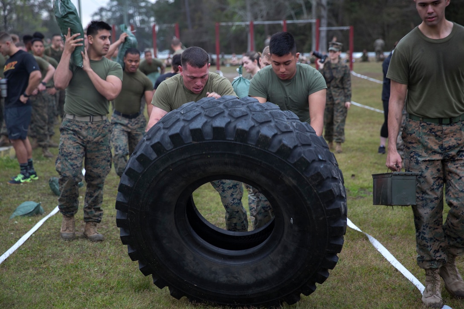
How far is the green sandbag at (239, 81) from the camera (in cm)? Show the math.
Edge pixels: (241, 65), (240, 98)
True size ≈ 38.3 cm
Size in the image = √((241 - 240)² + (98 - 65)²) = 33 px
Focal length ≈ 470 px
Depth = focal length · true size / size in the image = 470 · 38.3 / 33 = 545.5 cm
